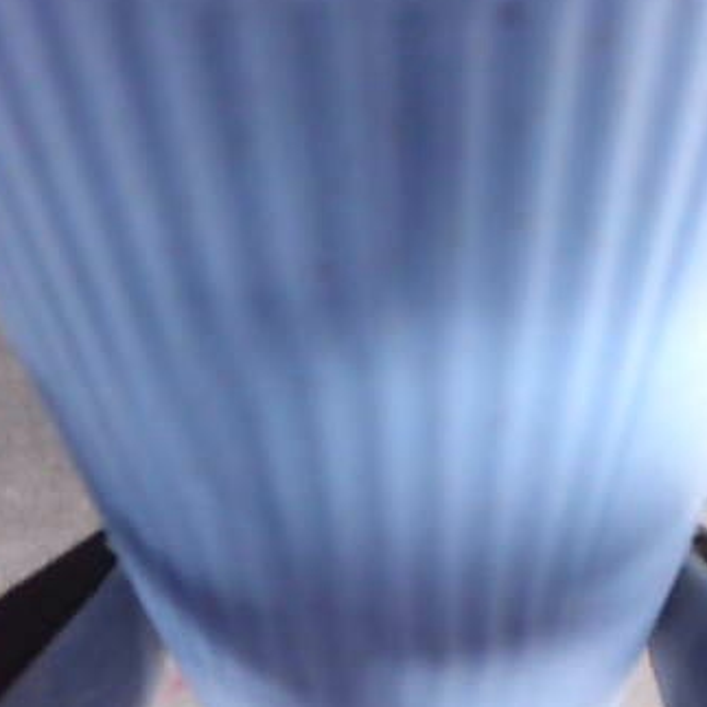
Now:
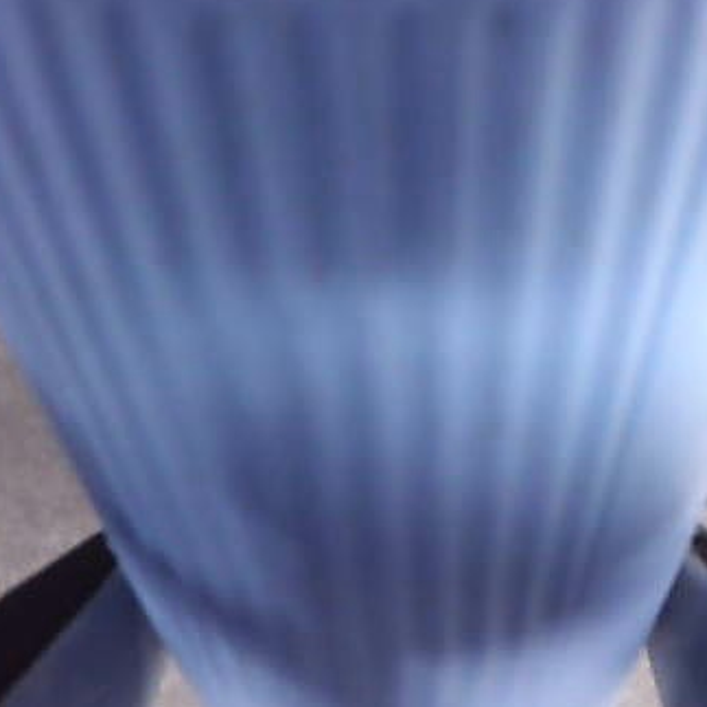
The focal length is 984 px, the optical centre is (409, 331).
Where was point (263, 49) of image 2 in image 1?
moved
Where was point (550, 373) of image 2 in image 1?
moved
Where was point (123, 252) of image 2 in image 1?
moved
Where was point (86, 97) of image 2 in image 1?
moved
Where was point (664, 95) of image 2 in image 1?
moved
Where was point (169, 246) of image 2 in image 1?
moved
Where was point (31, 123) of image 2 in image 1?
moved
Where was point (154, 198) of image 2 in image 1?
moved
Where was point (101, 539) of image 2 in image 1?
on the gripper
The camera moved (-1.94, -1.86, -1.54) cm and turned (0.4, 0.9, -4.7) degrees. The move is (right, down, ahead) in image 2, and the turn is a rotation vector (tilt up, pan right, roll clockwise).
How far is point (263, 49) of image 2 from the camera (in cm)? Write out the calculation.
In image 1: it moved, so can't triangulate
Depth ≈ 5.0 cm
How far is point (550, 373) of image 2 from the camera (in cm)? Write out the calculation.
In image 1: it moved, so can't triangulate
Depth ≈ 6.6 cm
